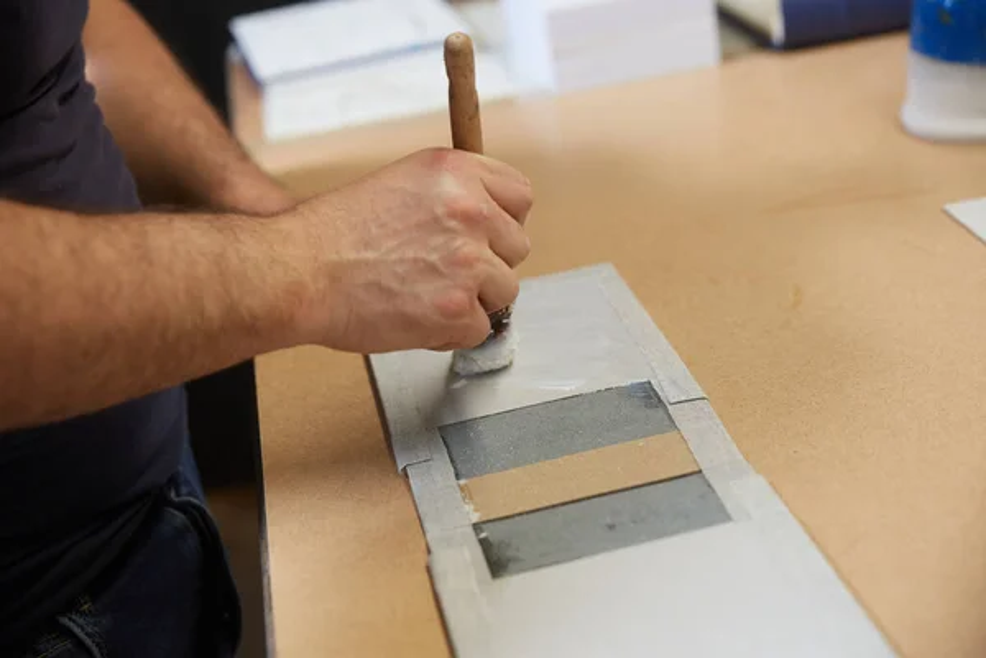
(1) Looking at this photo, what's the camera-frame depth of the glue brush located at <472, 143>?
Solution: 77 centimetres
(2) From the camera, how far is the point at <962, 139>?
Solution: 95 centimetres
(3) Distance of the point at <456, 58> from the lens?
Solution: 73 centimetres
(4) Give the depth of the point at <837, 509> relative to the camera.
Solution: 68 centimetres
